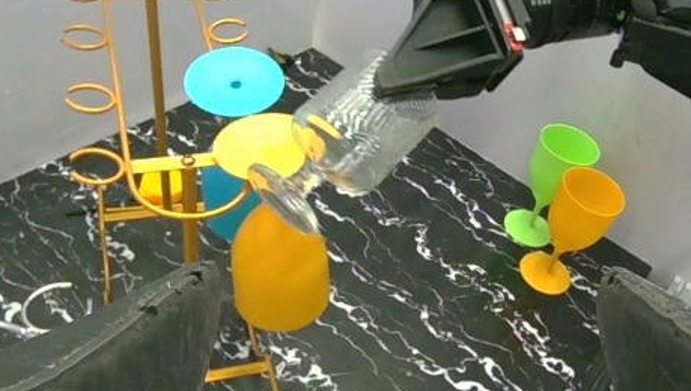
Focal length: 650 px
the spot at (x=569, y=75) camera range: 88.6 centimetres.
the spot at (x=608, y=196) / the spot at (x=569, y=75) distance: 19.2 centimetres.
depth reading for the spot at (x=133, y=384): 11.0 centimetres.
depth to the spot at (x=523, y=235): 93.7 centimetres.
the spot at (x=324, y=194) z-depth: 93.9 centimetres.
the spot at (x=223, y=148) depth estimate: 46.2 centimetres.
